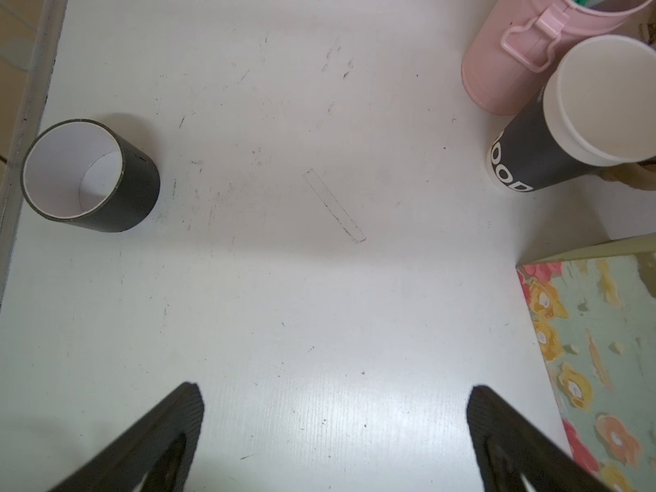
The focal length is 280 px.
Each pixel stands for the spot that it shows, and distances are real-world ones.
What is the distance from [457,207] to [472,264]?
0.188 ft

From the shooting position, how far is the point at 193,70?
30.5 centimetres

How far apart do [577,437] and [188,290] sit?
1.274ft

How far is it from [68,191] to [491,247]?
425 mm

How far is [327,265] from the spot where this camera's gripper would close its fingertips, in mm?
187

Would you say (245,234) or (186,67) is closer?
(245,234)

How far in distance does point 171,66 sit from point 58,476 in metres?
0.39

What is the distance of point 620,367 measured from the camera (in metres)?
0.19

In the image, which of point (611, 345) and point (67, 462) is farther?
point (67, 462)

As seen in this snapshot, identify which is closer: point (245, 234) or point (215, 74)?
point (245, 234)

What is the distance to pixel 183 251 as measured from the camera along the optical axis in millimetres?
280

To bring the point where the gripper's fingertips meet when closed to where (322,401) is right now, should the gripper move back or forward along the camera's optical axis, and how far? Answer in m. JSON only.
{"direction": "forward", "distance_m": 0.168}

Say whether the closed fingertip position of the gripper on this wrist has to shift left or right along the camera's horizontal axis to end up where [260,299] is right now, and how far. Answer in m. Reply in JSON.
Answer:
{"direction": "left", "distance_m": 0.068}

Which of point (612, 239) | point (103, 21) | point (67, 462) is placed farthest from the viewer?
point (103, 21)

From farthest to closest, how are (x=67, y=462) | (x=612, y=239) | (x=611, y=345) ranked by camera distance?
(x=612, y=239) > (x=67, y=462) > (x=611, y=345)

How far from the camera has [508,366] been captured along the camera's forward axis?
0.873ft

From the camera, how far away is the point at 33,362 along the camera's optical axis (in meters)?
0.27

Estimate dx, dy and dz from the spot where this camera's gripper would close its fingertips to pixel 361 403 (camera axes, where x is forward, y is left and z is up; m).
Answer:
(0.168, -0.031, -0.090)

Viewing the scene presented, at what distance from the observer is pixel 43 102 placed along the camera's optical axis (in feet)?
0.99

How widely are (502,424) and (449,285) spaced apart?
0.21 metres

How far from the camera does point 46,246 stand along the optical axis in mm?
281

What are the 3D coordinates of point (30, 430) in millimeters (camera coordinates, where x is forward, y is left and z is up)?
(260, 273, -159)

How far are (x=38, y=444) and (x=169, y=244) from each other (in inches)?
7.96

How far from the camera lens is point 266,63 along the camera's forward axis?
1.003 feet

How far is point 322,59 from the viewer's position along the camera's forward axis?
0.31 m

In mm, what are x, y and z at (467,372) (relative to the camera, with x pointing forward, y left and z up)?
(265, -137, -117)

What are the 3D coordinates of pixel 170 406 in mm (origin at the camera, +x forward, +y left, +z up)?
(81, 46, -44)
